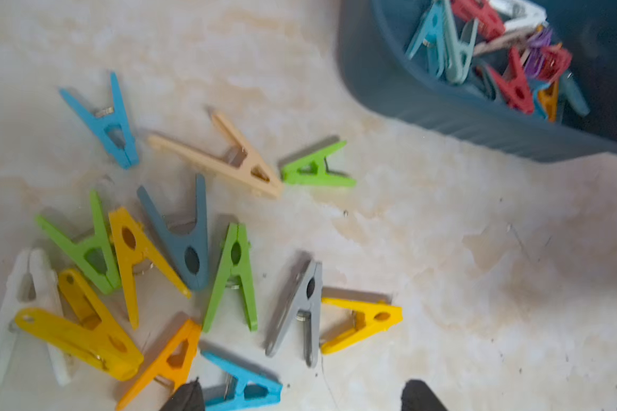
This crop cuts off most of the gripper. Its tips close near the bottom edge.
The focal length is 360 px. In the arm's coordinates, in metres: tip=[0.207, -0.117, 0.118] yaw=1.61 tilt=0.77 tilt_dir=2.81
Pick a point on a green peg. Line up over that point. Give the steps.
Green peg: pixel (234, 264)
Going straight down, the gripper lands at: (228, 350)
Offset right in the image ≈ 0.000 m
Offset up in the image ≈ 0.044 m
Image right, in the arm's axes = (cos(yaw), sin(yaw)) = (cos(1.61), sin(1.61)) = (-0.039, 0.999)
Image up, in the arm's axes = (-sin(yaw), cos(yaw)) = (-0.999, -0.039)
Move = offset right × image right + offset up × image up = 0.000 × (-0.039, 0.999) + 0.044 × (-0.999, -0.039) = (-0.044, -0.002) m
Target = tip + move = (0.207, -0.117) + (-0.044, -0.002) = (0.163, -0.119) m
Distance to move = √((-0.044)² + (-0.002)²) = 0.044 m
Lined up already (within 0.02 m)? 0.044 ≥ 0.02, so no
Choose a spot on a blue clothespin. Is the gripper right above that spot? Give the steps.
Blue clothespin: pixel (107, 122)
Going straight down, the gripper lands at: (228, 350)
Offset right in the image ≈ -0.071 m
Offset up in the image ≈ 0.111 m
Image right, in the arm's axes = (cos(yaw), sin(yaw)) = (cos(1.61), sin(1.61)) = (-0.039, 0.999)
Image up, in the arm's axes = (-sin(yaw), cos(yaw)) = (-0.999, -0.039)
Move = offset right × image right + offset up × image up = -0.071 × (-0.039, 0.999) + 0.111 × (-0.999, -0.039) = (-0.108, -0.075) m
Target = tip + move = (0.207, -0.117) + (-0.108, -0.075) = (0.099, -0.192) m
Distance to move = √((-0.108)² + (-0.075)²) = 0.131 m
Lined up (within 0.02 m)? 0.131 ≥ 0.02, so no
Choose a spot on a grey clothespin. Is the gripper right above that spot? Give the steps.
Grey clothespin: pixel (305, 302)
Going straight down, the gripper lands at: (228, 350)
Offset right in the image ≈ 0.043 m
Offset up in the image ≈ 0.024 m
Image right, in the arm's axes = (cos(yaw), sin(yaw)) = (cos(1.61), sin(1.61)) = (-0.039, 0.999)
Image up, in the arm's axes = (-sin(yaw), cos(yaw)) = (-0.999, -0.039)
Move = offset right × image right + offset up × image up = 0.043 × (-0.039, 0.999) + 0.024 × (-0.999, -0.039) = (-0.026, 0.042) m
Target = tip + move = (0.207, -0.117) + (-0.026, 0.042) = (0.181, -0.075) m
Distance to move = √((-0.026)² + 0.042²) = 0.049 m
Lined up (within 0.02 m)? 0.049 ≥ 0.02, so no
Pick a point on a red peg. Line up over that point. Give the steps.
Red peg: pixel (468, 2)
Going straight down, the gripper lands at: (228, 350)
Offset right in the image ≈ 0.181 m
Offset up in the image ≈ 0.243 m
Image right, in the arm's axes = (cos(yaw), sin(yaw)) = (cos(1.61), sin(1.61)) = (-0.039, 0.999)
Image up, in the arm's axes = (-sin(yaw), cos(yaw)) = (-0.999, -0.039)
Move = offset right × image right + offset up × image up = 0.181 × (-0.039, 0.999) + 0.243 × (-0.999, -0.039) = (-0.250, 0.171) m
Target = tip + move = (0.207, -0.117) + (-0.250, 0.171) = (-0.043, 0.054) m
Distance to move = √((-0.250)² + 0.171²) = 0.303 m
Lined up already (within 0.02 m)? 0.303 ≥ 0.02, so no
